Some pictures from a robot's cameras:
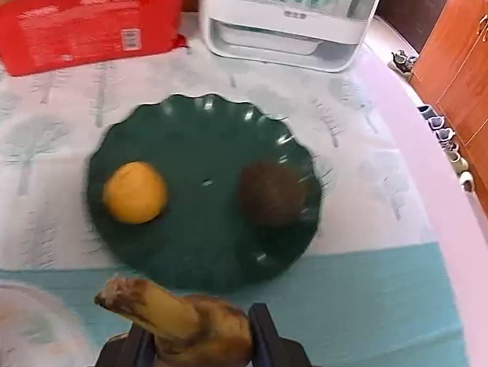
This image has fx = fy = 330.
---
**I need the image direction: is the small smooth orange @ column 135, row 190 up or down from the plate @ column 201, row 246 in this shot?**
up

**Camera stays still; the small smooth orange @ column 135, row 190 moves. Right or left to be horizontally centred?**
right

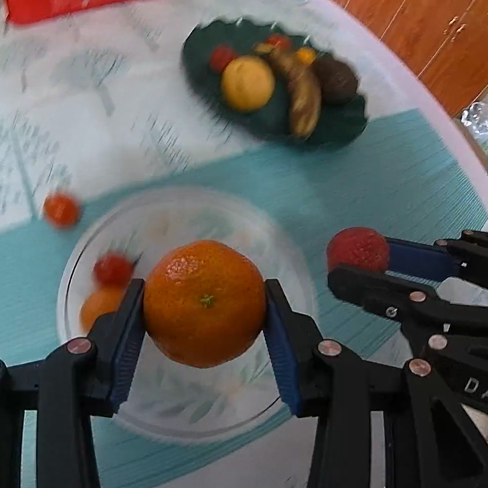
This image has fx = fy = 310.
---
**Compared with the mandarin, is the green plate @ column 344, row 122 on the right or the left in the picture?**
right

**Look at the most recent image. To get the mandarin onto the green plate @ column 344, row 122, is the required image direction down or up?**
up

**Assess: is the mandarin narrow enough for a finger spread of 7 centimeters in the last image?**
Yes.

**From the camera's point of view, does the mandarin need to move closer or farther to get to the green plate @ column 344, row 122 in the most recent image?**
farther

